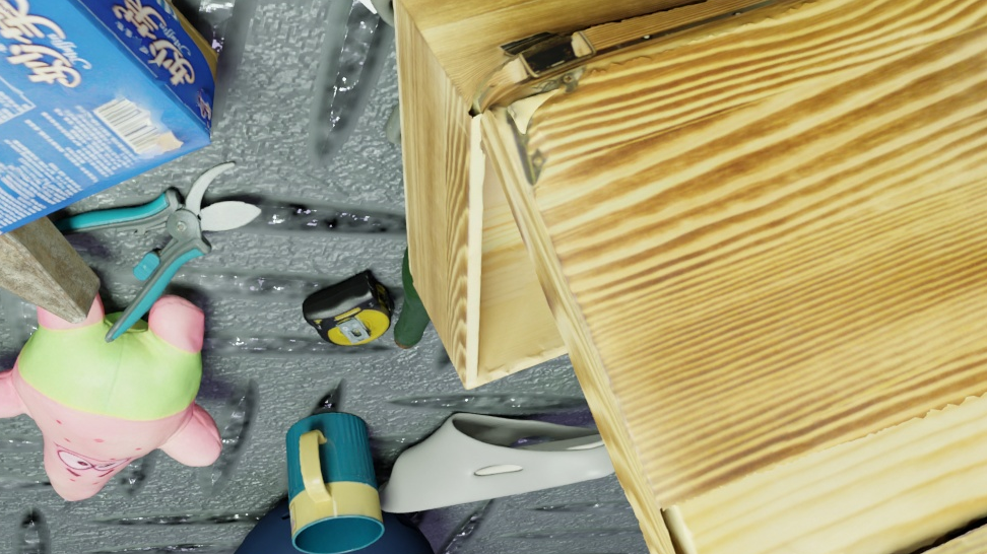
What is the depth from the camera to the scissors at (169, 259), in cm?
60.4
